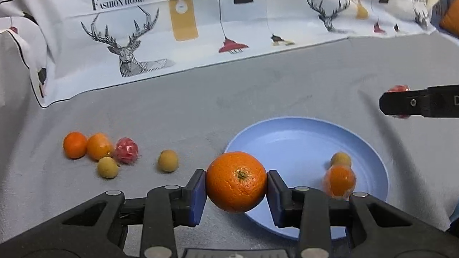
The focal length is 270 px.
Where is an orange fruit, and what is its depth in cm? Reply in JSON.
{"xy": [237, 183], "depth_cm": 13.7}
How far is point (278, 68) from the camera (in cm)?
57.1
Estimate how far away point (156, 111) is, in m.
0.426
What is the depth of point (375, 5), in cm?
86.7
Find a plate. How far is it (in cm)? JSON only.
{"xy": [296, 146], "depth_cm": 35.4}
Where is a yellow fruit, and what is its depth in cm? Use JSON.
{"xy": [167, 162], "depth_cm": 30.8}
